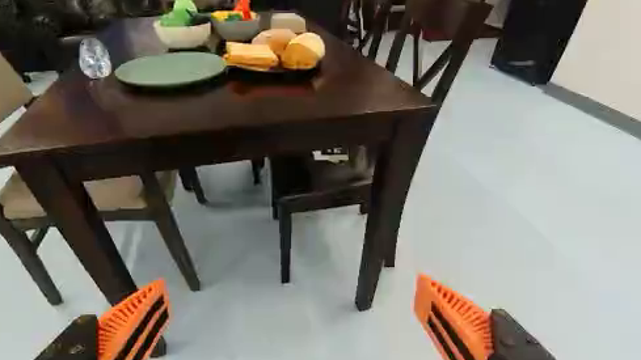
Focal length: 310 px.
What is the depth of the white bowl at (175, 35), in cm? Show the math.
Physical span ≈ 14.5 cm
Endpoints: (156, 35), (208, 36)
Apparent span = √((208 − 156)² + (36 − 35)²) = 52 px
Distance from the camera = focal length × physical span ÷ apparent span = 310 × 14.5 ÷ 52 = 86.4 cm
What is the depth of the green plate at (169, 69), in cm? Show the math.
Physical span ≈ 24.9 cm
Endpoints: (115, 73), (225, 66)
Apparent span = √((225 − 115)² + (73 − 66)²) = 110 px
Distance from the camera = focal length × physical span ÷ apparent span = 310 × 24.9 ÷ 110 = 70.2 cm
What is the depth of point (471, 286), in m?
1.151
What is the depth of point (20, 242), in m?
0.908
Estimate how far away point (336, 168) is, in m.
0.984
